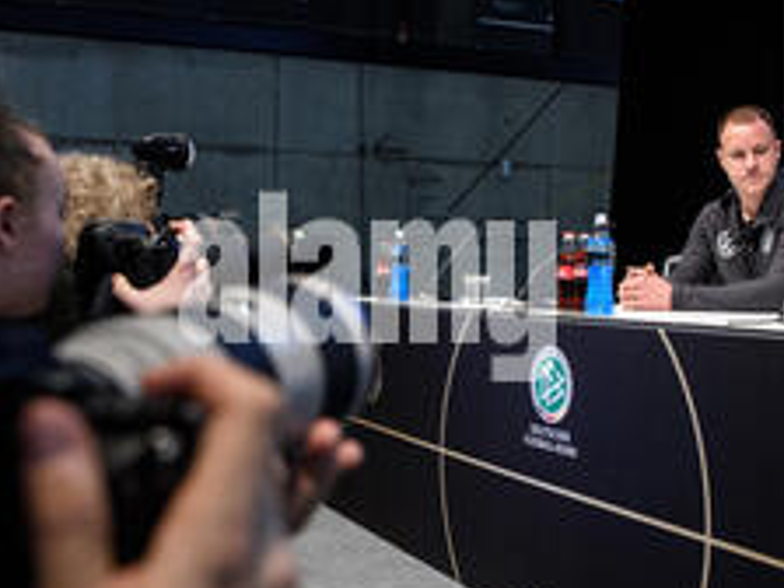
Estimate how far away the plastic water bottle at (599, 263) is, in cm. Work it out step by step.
Opposite edges: (599, 212), (599, 314)
True size ≈ 31.4 cm
Size in the image = 314 − 212 = 102 px
Focal length ≈ 920 px
Depth = focal length × true size ÷ size in the image = 920 × 31.4 ÷ 102 = 283.2 cm
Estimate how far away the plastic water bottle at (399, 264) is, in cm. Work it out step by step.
Opposite edges: (401, 225), (399, 302)
True size ≈ 32.8 cm
Size in the image = √((401 − 399)² + (302 − 225)²) = 77 px
Depth = focal length × true size ÷ size in the image = 920 × 32.8 ÷ 77 = 391.9 cm
